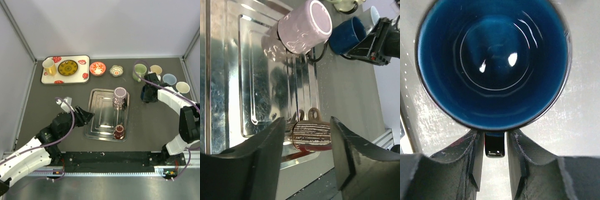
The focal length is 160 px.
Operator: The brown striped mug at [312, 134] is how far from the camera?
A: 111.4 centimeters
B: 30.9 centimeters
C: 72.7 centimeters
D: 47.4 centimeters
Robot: B
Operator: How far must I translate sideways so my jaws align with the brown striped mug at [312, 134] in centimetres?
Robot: right by 1.0 centimeters
